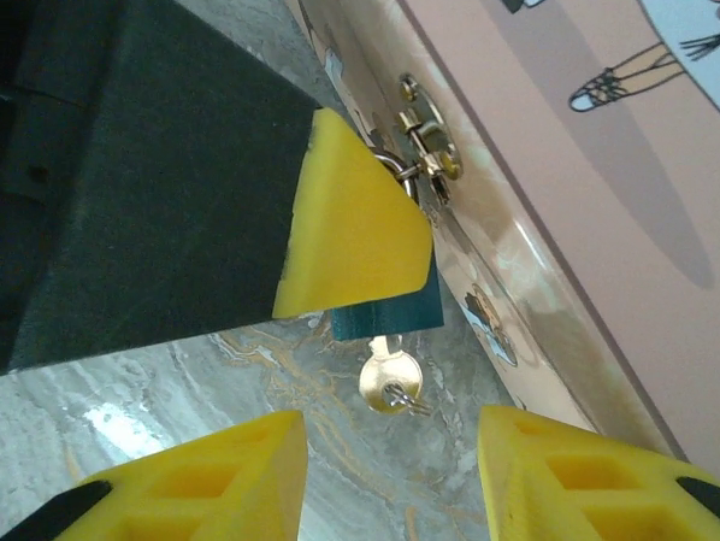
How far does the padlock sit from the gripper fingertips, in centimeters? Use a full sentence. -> From the fingertips, the distance to the padlock comes to 2.3 centimetres.
